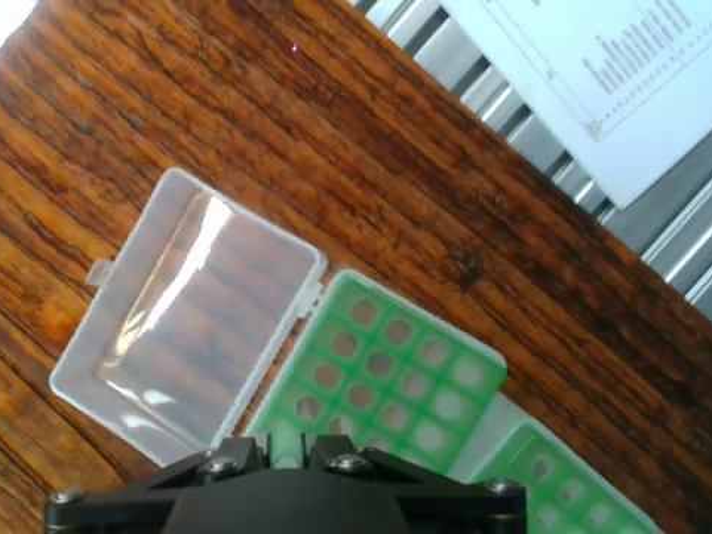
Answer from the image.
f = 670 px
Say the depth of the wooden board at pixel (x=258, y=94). 41.9 centimetres, roughly.
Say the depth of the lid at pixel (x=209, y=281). 42.6 centimetres, roughly.
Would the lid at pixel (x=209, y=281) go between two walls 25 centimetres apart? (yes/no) yes
